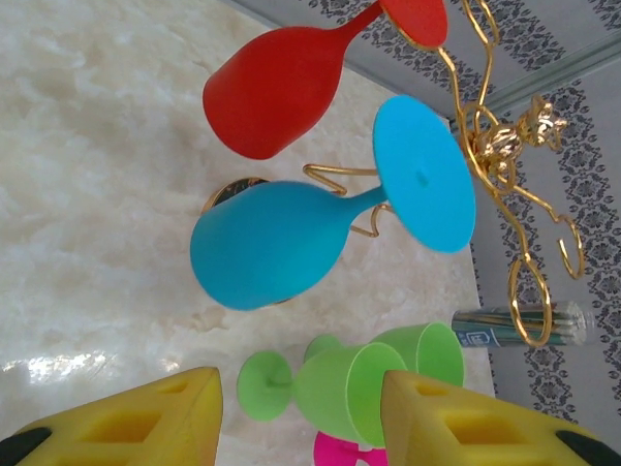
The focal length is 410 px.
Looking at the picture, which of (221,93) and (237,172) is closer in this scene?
(221,93)

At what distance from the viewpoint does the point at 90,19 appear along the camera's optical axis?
1.387 feet

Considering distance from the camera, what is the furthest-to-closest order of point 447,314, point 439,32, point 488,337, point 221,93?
point 447,314, point 488,337, point 221,93, point 439,32

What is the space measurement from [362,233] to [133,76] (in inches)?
14.22

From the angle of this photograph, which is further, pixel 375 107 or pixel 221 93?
pixel 375 107

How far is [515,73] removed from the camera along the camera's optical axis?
826 millimetres

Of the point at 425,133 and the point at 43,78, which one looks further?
the point at 43,78

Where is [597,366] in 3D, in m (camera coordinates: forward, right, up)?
(0.707, 0.498, -0.231)

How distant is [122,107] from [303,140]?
253 millimetres

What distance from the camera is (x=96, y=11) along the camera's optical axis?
429 mm

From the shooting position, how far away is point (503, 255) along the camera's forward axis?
0.857 meters

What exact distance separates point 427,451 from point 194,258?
0.232 meters

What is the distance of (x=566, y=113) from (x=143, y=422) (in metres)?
0.940

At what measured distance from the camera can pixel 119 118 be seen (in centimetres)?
41.7

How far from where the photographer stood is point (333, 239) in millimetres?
233

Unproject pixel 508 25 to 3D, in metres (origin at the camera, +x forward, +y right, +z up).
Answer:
(0.697, 0.336, 0.351)

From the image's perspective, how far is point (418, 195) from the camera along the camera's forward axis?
0.602 feet

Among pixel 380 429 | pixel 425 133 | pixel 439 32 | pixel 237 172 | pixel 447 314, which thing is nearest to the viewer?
pixel 425 133

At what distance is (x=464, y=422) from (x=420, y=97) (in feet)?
2.919

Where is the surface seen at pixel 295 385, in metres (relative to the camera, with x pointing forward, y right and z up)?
(0.371, -0.014, -0.141)

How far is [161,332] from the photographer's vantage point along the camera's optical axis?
0.392 m

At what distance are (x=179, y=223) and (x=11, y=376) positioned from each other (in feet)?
0.652

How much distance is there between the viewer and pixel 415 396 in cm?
7.5
